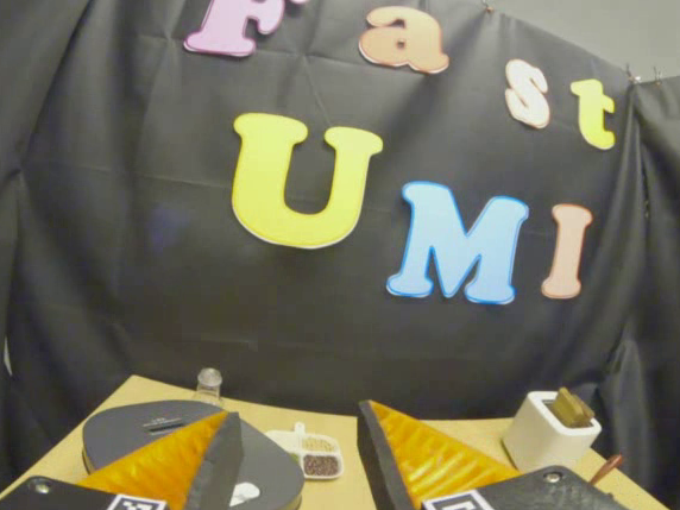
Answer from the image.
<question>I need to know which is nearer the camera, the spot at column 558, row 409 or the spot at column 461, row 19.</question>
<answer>The spot at column 558, row 409</answer>
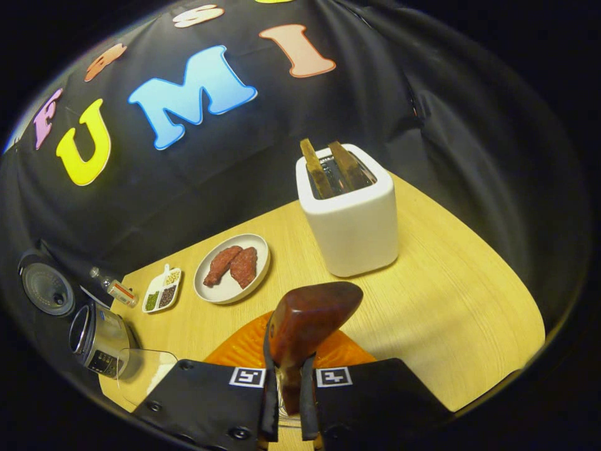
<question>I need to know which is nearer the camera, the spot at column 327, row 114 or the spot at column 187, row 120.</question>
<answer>The spot at column 187, row 120</answer>
